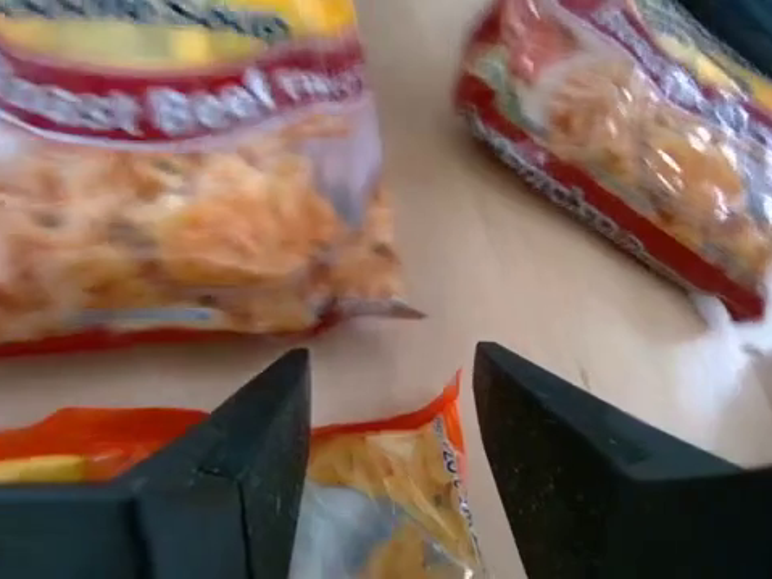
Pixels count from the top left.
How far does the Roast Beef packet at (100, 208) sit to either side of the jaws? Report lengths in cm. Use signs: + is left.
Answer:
5.5
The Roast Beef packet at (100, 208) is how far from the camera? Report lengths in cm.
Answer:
9.7
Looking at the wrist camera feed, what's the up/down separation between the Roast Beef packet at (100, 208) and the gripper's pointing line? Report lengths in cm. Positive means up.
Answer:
3.5
